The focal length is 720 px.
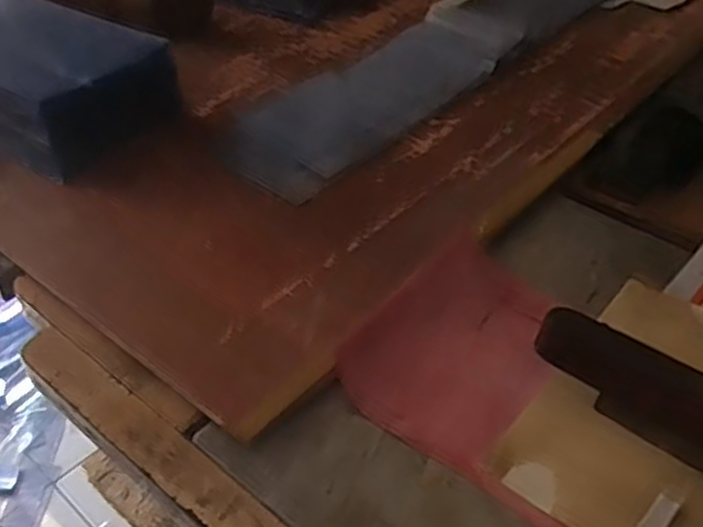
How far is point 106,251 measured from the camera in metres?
0.57

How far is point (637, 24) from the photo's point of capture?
90.2 centimetres

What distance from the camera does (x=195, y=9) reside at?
852mm

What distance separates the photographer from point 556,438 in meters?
0.46

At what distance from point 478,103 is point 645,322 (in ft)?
0.98

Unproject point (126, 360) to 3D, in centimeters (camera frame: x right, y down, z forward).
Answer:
(-15.9, 6.8, 48.7)

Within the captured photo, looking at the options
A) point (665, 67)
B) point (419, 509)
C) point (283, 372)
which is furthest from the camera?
point (665, 67)

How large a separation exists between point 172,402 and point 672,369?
1.008ft

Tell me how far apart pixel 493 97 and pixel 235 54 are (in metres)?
0.30

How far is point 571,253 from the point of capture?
60.5cm

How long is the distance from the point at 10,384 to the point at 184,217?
3.945 feet

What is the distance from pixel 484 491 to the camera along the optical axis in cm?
43.1

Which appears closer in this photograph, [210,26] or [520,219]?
[520,219]

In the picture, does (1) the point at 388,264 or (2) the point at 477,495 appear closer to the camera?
(2) the point at 477,495

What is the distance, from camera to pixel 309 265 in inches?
21.80

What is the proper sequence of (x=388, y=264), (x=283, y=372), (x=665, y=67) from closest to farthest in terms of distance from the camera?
(x=283, y=372)
(x=388, y=264)
(x=665, y=67)

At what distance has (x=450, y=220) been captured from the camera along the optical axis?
61.1 centimetres

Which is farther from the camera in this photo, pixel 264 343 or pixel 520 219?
pixel 520 219

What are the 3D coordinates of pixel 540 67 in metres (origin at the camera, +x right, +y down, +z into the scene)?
(0.197, -0.206, 0.811)

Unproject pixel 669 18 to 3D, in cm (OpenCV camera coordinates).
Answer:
(36.7, -28.3, 91.6)

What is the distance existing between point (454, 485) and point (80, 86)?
0.45 m

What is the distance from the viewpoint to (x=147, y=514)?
1.35m

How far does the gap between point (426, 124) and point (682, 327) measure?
0.982 ft
